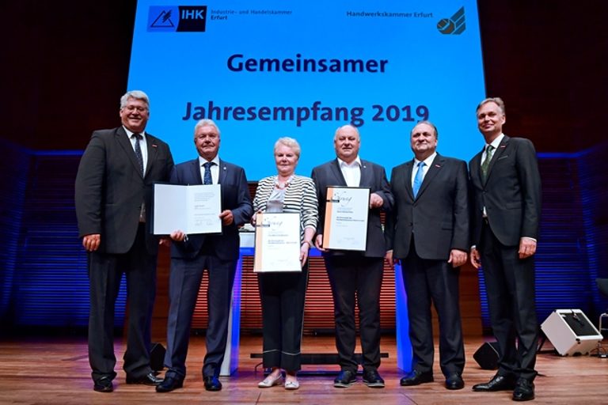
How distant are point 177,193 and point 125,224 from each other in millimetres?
358

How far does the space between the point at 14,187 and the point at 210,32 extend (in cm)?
334

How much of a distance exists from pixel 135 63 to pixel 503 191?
355 centimetres

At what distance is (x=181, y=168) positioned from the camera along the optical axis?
277cm

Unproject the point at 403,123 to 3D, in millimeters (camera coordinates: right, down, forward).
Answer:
(933, -747, 4297)

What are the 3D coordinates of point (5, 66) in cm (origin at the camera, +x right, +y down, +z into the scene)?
(-355, -161, 544)

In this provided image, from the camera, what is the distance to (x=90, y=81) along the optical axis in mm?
5863

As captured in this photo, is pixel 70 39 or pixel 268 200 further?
pixel 70 39

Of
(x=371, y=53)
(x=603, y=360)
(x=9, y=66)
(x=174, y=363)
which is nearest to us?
(x=174, y=363)

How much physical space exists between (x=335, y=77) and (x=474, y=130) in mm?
1410

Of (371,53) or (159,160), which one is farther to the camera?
(371,53)

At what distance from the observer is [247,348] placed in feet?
15.1

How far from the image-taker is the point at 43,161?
5.98 metres

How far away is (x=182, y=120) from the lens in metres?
4.31

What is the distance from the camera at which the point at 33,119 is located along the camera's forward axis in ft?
19.2

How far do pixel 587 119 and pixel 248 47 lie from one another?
4409 mm

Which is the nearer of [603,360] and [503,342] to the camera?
[503,342]

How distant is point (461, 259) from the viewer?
2.66 metres

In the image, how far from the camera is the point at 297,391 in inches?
99.4

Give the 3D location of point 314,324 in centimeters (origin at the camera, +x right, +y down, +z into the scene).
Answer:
(13, 152, 568)

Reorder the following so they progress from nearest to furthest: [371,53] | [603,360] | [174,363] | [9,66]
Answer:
[174,363] → [603,360] → [371,53] → [9,66]

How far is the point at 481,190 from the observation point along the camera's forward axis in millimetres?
2682

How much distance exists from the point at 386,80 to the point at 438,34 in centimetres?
72
